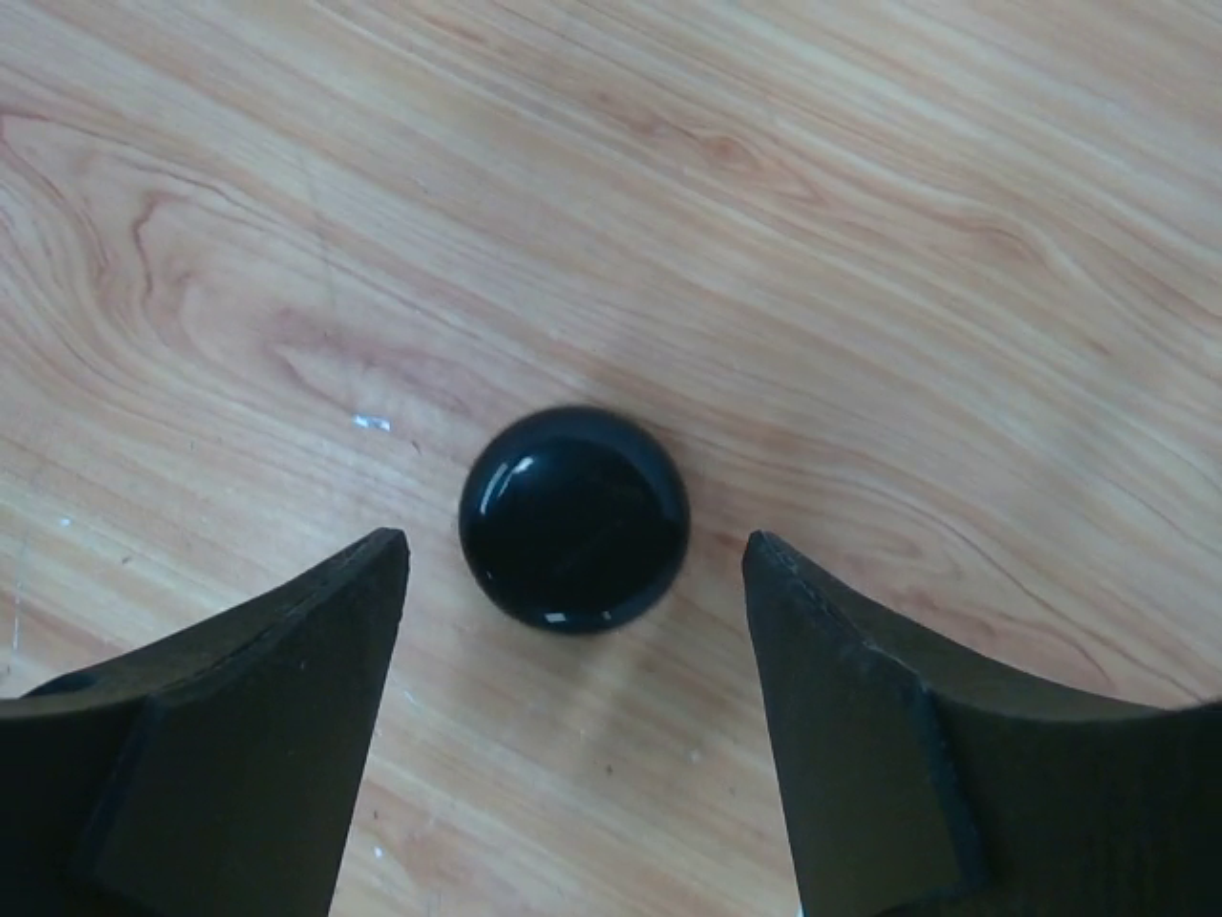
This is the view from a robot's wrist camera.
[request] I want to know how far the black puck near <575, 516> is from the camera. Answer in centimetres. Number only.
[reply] 15.2
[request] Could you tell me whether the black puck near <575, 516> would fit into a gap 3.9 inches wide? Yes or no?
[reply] Yes.
